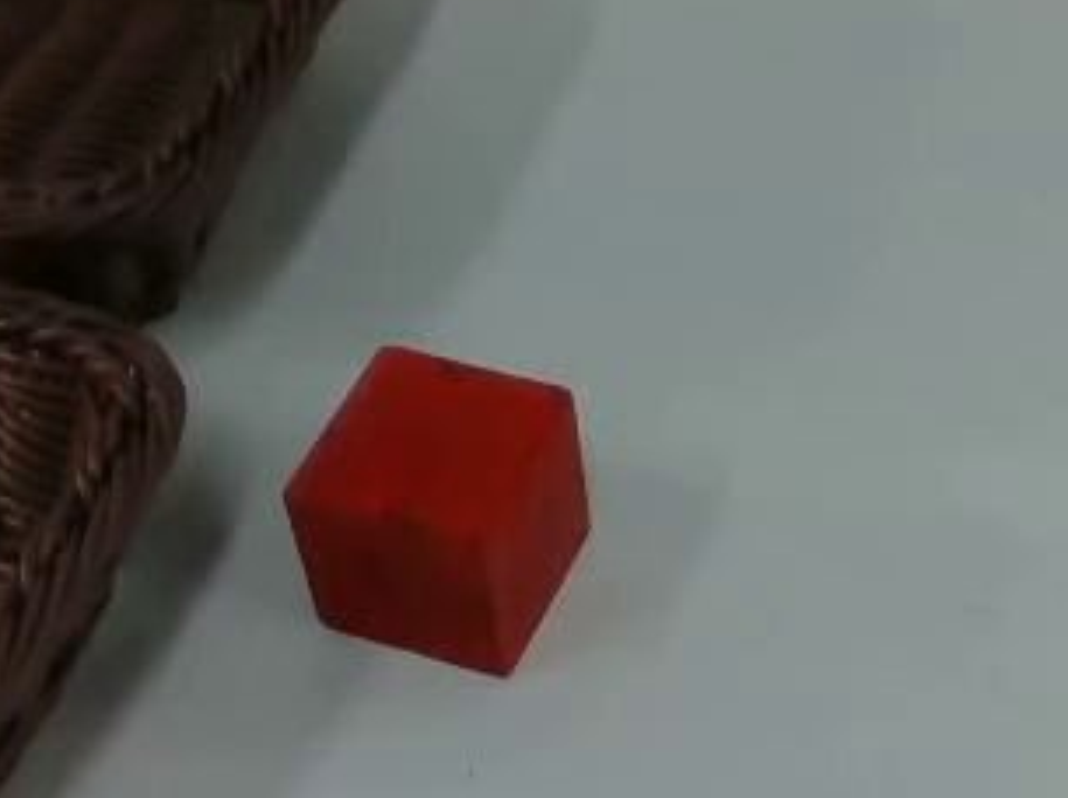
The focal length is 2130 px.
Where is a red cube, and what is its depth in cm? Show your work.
Position in the image: (439, 505)
Opposite edges: (400, 644), (477, 367)
Apparent size = sqrt((477 - 400)^2 + (644 - 367)^2) = 288 px
Real size: about 6.6 cm
Distance from the camera = focal length * real size / apparent size = 2130 * 6.6 / 288 = 48.8 cm
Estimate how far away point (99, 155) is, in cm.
58.7
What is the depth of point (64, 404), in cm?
47.4
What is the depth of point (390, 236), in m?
0.587
